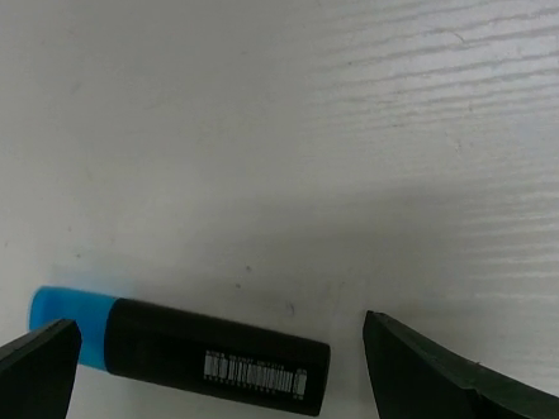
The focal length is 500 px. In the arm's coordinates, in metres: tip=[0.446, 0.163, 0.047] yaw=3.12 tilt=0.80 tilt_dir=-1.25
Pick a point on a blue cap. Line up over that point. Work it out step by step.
Blue cap: pixel (53, 303)
Where the gripper would land: (236, 316)
Gap right in the image ≈ -0.063 m
Gap up in the image ≈ 0.003 m
Image right, in the arm's axes = (cos(yaw), sin(yaw)) = (cos(3.12), sin(3.12)) = (-1.000, 0.022)
Image up, in the arm's axes = (-sin(yaw), cos(yaw)) = (-0.022, -1.000)
Move = gap right * image right + gap up * image up = -0.063 * (-1.000, 0.022) + 0.003 * (-0.022, -1.000) = (0.063, -0.004) m
Target = tip + move = (0.446, 0.163) + (0.063, -0.004) = (0.509, 0.159) m
Distance to move = sqrt(0.063^2 + (-0.004)^2) = 0.063 m
Already lined up (within 0.02 m)? 0.063 >= 0.02, so no
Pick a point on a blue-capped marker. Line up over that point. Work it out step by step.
Blue-capped marker: pixel (143, 341)
Where the gripper would land: (236, 316)
Gap right in the image ≈ -0.028 m
Gap up in the image ≈ -0.008 m
Image right, in the arm's axes = (cos(yaw), sin(yaw)) = (cos(3.12), sin(3.12)) = (-1.000, 0.022)
Image up, in the arm's axes = (-sin(yaw), cos(yaw)) = (-0.022, -1.000)
Move = gap right * image right + gap up * image up = -0.028 * (-1.000, 0.022) + (-0.008) * (-0.022, -1.000) = (0.028, 0.007) m
Target = tip + move = (0.446, 0.163) + (0.028, 0.007) = (0.474, 0.170) m
Distance to move = sqrt(0.028^2 + 0.007^2) = 0.029 m
Already lined up (within 0.02 m)? 0.029 >= 0.02, so no
